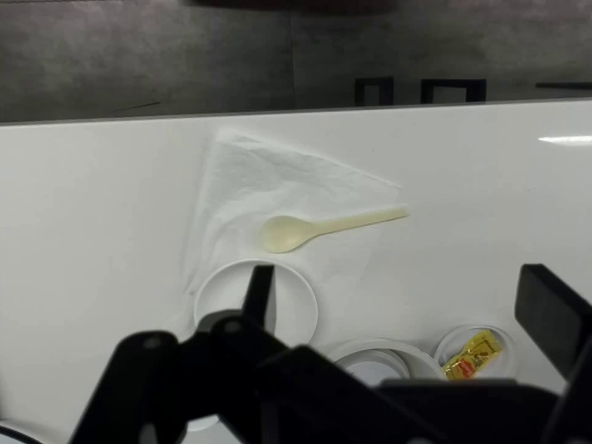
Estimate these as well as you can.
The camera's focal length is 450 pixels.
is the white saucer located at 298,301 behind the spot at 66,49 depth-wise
No
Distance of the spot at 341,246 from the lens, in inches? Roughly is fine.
17
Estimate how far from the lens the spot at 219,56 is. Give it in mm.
1099
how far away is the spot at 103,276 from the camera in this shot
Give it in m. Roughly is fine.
0.44
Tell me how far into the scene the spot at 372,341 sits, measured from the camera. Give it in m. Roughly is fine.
0.46
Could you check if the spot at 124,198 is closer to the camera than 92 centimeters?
Yes
